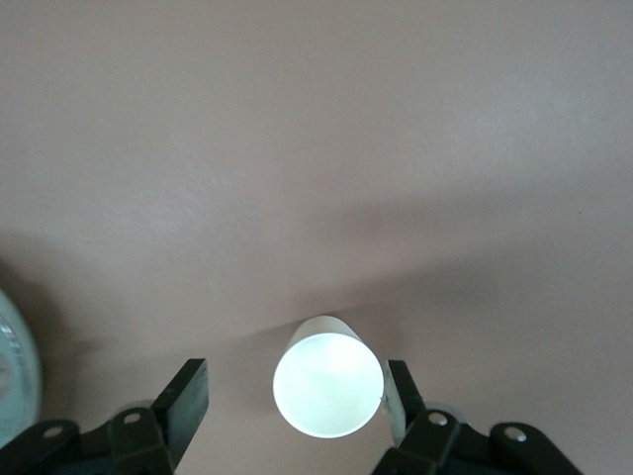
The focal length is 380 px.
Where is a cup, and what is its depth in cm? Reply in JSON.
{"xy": [337, 396], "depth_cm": 27.0}
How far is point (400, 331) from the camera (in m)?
0.351
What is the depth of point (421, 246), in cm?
34.5
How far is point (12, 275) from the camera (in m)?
0.333
